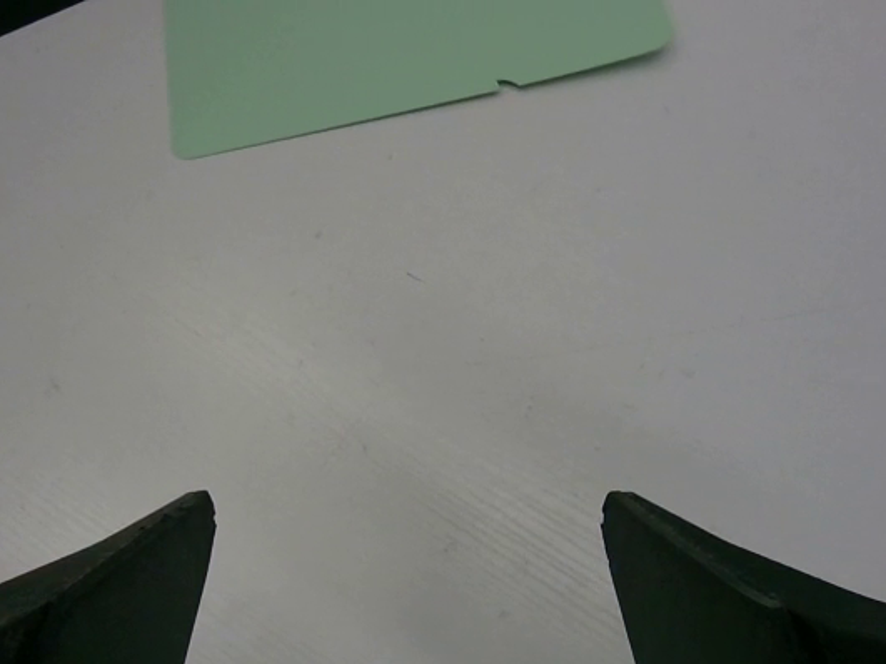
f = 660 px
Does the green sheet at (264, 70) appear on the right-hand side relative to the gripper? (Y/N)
N
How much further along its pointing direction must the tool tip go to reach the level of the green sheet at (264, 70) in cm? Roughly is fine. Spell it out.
thirty-five centimetres
